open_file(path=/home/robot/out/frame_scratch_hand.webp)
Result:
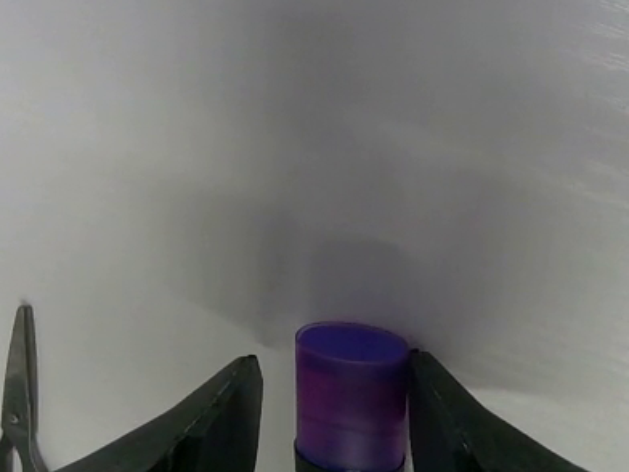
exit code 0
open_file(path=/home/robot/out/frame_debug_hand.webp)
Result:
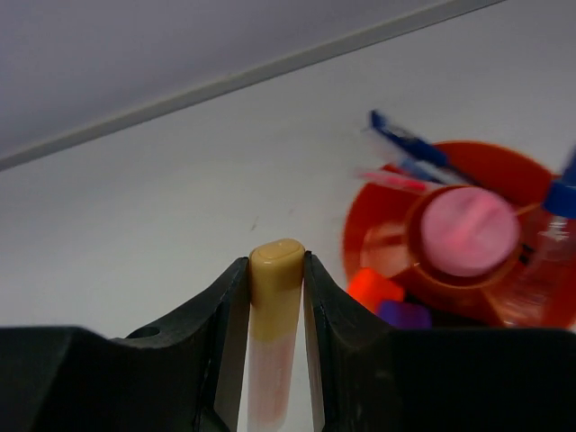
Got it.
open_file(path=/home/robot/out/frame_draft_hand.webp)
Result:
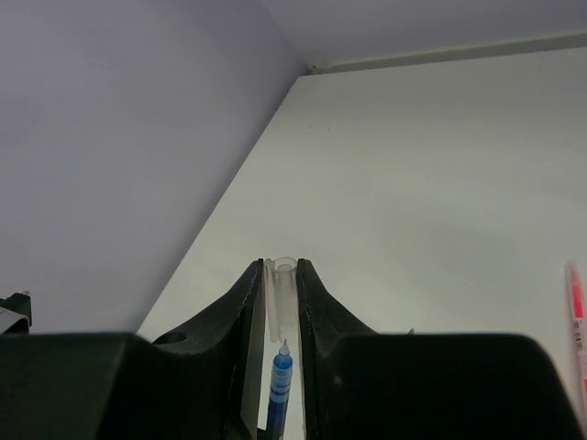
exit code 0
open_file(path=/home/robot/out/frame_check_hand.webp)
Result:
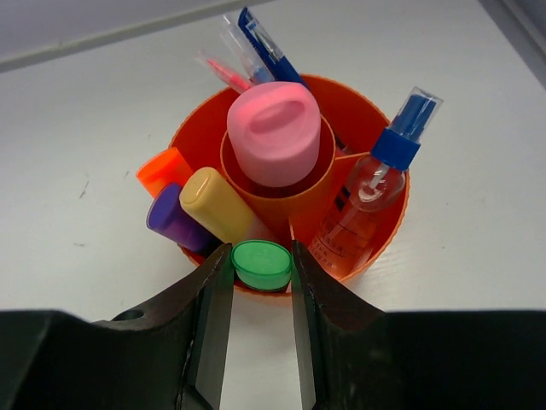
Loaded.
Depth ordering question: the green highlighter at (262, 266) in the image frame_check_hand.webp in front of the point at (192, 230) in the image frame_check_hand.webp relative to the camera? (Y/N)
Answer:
Y
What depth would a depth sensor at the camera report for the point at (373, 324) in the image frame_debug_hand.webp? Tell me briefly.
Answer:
Depth: 7.9 centimetres.
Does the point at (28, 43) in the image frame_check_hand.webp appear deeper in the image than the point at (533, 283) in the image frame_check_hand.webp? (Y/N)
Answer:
Y
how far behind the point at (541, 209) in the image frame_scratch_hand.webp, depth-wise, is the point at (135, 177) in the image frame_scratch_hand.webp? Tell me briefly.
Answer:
Close to 2.7 centimetres.
